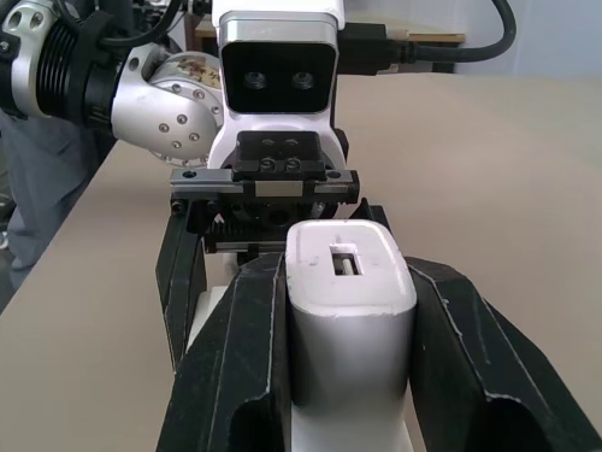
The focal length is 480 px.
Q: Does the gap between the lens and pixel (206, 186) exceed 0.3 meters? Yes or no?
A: no
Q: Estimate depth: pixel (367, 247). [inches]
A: Depth: 3.6 inches.
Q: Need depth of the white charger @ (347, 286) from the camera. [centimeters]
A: Somewhere near 8.0 centimeters.
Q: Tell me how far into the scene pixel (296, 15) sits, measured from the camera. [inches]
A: Pixel (296, 15) sits about 6.1 inches away.
